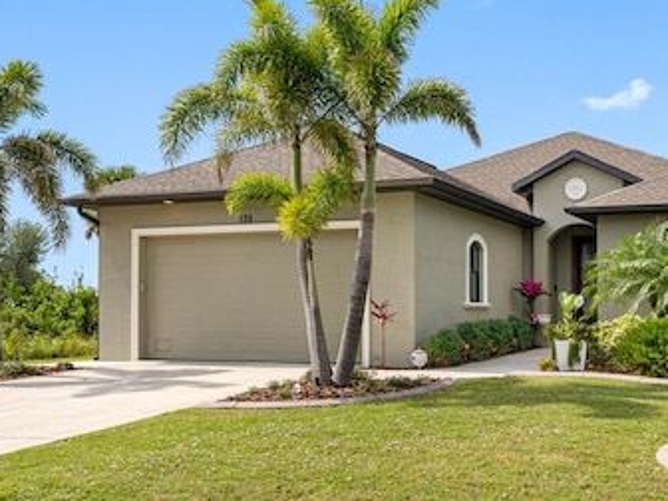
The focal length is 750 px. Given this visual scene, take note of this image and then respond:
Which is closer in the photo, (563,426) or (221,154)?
(563,426)

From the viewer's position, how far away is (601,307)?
1717 centimetres

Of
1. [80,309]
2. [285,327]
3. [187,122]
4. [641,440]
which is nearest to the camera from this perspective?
[641,440]

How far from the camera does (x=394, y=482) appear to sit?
5841 mm

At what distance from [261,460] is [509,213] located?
513 inches

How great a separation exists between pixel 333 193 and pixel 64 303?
1553 cm

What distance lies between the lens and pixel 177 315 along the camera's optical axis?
17.5 m

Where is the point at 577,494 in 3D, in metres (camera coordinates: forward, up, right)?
(5.40, -1.84, 1.83)

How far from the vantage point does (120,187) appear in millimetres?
17967

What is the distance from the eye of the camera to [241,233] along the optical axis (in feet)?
55.1

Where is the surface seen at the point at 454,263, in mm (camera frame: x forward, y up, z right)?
(16422, -287, 2671)

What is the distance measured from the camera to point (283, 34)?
1071 cm

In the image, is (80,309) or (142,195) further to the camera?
(80,309)

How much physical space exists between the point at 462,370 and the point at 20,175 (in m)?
9.63

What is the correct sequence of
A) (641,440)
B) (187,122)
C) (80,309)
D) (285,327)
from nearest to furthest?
(641,440), (187,122), (285,327), (80,309)

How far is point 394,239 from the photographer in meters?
14.8

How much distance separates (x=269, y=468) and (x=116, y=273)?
12.1m

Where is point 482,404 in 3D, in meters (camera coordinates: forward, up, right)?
(9.35, -1.97, 1.89)

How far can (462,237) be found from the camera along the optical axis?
1686 cm

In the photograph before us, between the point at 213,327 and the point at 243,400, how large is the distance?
690 cm

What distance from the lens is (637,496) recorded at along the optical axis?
5.29 m

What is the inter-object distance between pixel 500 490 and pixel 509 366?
9392mm

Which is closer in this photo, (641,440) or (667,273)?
(641,440)
